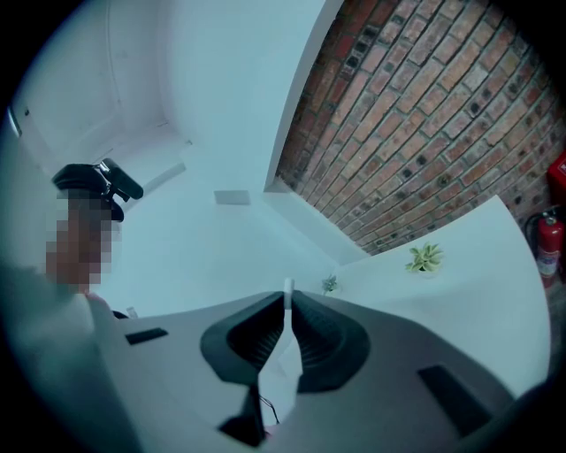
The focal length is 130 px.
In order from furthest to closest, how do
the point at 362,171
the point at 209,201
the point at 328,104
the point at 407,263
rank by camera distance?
the point at 209,201 → the point at 362,171 → the point at 328,104 → the point at 407,263

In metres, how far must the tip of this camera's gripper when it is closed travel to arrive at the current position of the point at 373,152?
0.596

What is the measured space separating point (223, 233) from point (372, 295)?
822 mm

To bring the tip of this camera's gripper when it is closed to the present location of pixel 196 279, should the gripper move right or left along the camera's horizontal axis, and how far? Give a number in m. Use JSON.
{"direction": "left", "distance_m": 0.498}

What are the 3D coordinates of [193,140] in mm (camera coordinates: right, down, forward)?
(-823, -736, 893)

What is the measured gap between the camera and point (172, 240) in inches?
26.10

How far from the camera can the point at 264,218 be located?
897 mm

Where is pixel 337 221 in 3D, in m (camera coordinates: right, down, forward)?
(0.307, -0.022, 0.804)

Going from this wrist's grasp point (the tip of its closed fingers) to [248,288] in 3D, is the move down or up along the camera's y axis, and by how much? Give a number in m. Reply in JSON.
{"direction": "down", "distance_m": 0.301}

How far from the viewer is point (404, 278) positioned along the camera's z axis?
1.003ft

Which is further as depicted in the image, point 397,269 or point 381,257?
point 381,257

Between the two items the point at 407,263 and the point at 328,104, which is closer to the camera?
the point at 407,263

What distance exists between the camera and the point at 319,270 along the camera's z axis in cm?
84.2

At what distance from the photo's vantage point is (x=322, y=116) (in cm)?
46.6

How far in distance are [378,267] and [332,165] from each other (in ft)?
1.627

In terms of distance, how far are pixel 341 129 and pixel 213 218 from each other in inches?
33.94

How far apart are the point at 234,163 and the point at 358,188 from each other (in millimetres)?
737

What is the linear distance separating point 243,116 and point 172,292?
0.976m

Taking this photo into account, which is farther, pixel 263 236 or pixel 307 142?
pixel 263 236

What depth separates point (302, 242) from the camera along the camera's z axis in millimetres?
821

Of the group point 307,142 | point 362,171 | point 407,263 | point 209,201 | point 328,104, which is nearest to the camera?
point 407,263

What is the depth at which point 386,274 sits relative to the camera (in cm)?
38.9

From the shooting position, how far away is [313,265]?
84.5 centimetres

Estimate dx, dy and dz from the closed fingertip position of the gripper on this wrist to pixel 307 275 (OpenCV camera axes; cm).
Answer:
(12.7, 26.5, 69.9)

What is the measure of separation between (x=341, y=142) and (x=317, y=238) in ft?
1.707

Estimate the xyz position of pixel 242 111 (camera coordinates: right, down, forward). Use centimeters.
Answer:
(-21.0, -52.6, 48.5)

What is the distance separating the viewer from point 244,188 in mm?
788
